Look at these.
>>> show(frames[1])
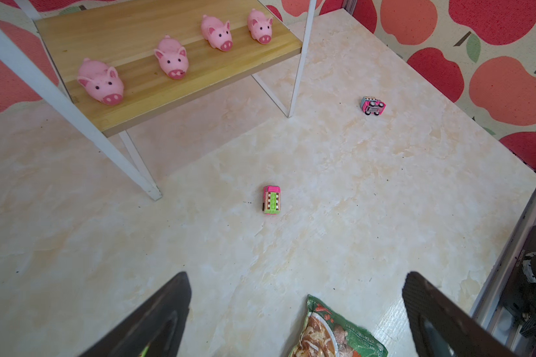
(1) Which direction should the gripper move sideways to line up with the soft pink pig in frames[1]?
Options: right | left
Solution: left
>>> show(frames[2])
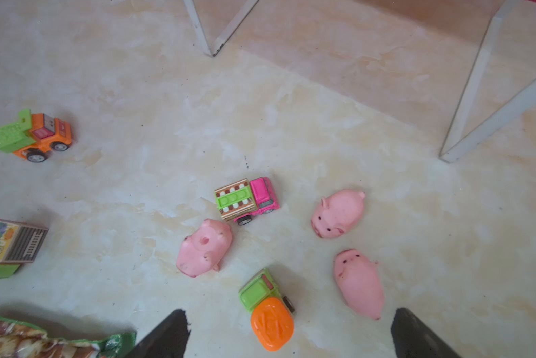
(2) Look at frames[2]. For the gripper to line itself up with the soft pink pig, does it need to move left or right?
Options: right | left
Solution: right
